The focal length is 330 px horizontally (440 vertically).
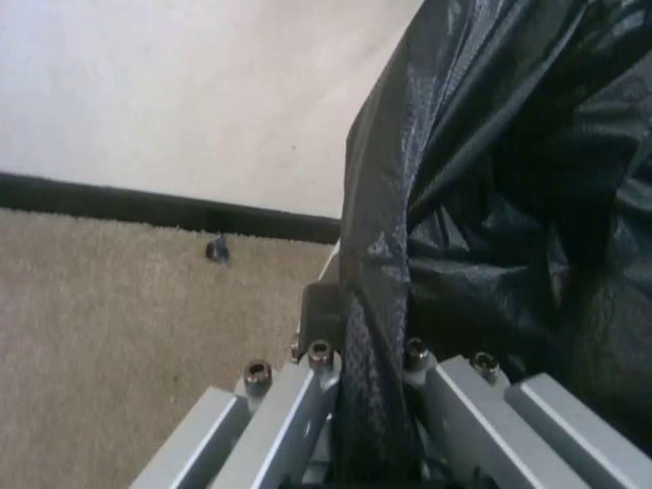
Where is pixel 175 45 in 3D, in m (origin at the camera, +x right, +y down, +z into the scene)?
(-0.176, -0.179, 0.387)

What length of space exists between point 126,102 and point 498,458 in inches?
19.35

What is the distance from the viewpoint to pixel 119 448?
41.3cm

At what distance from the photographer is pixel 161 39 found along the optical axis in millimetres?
379

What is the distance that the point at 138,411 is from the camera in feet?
1.437

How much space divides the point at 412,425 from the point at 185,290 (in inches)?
19.88

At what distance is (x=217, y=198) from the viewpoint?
55.9cm

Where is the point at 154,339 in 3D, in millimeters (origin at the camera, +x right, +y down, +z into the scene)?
(-251, 101, 485)

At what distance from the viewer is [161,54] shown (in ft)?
1.284

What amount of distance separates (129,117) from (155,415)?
0.303 m

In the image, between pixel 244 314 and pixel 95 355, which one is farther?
pixel 244 314

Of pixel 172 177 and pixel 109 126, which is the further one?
pixel 172 177

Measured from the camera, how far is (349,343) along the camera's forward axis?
9.9cm

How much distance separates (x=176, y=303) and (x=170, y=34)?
294 mm

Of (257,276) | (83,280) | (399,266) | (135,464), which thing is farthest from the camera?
(257,276)

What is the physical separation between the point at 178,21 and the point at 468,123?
0.354m

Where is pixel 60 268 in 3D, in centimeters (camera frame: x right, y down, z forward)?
(-38.6, 2.3, 47.9)

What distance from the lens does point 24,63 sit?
0.374 m

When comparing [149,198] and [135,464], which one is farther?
[149,198]

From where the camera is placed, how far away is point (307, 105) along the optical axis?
47.0 cm

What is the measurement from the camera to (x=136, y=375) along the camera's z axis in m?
0.456

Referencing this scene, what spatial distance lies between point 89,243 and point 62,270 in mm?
46

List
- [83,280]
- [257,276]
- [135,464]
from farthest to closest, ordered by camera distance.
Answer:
[257,276], [83,280], [135,464]
